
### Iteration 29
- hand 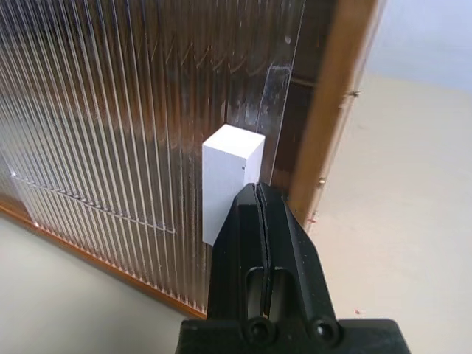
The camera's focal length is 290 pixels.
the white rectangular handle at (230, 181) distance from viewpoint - 10 cm.

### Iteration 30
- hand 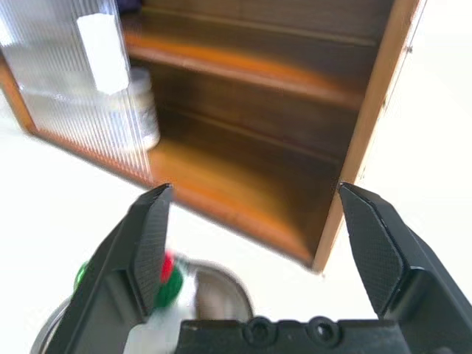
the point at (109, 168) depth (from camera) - 40 cm.
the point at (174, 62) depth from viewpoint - 26 cm.
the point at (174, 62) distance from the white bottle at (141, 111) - 10 cm.
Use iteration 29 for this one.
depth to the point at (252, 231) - 8 cm.

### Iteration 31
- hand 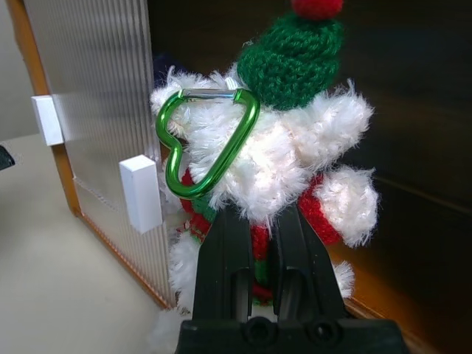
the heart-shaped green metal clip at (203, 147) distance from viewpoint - 9 cm.
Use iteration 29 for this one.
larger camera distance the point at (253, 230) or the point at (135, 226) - The point at (135, 226).
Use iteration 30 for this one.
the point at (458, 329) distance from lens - 6 cm.
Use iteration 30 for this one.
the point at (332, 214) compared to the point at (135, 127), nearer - The point at (332, 214).
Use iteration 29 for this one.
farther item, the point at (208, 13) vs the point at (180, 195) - The point at (180, 195).
